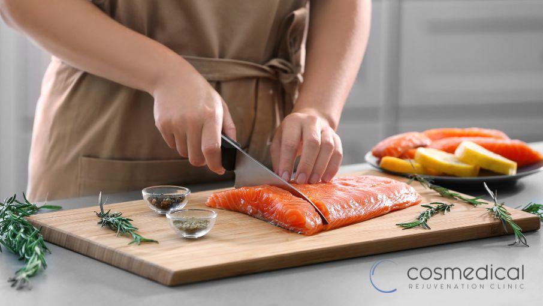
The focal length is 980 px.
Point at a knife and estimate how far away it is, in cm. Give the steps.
Location: (254, 171)
Edges: (220, 149), (327, 220)
Size in the image = √((327 − 220)² + (220 − 149)²) = 128 px
Physical size ≈ 16.0 cm
Depth = focal length × physical size / size in the image = 980 × 16.0 / 128 = 122.5 cm
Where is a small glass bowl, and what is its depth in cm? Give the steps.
Location: (192, 222)
Edges: (168, 222), (214, 221)
Size in the image = √((214 − 168)² + (222 − 221)²) = 46 px
Physical size ≈ 5.0 cm
Depth = focal length × physical size / size in the image = 980 × 5.0 / 46 = 106.5 cm
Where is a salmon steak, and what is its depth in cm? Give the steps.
Location: (324, 197)
Edges: (209, 206), (421, 198)
Size in the image = √((421 − 209)² + (206 − 198)²) = 212 px
Physical size ≈ 25.2 cm
Depth = focal length × physical size / size in the image = 980 × 25.2 / 212 = 116.5 cm
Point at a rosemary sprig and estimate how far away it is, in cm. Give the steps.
Location: (445, 191)
Edges: (409, 176), (485, 203)
Size in the image = √((485 − 409)² + (203 − 176)²) = 81 px
Physical size ≈ 10.5 cm
Depth = focal length × physical size / size in the image = 980 × 10.5 / 81 = 127.0 cm
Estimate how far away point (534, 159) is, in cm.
144.5
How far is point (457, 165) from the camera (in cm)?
137.8
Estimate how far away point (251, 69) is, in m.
1.39
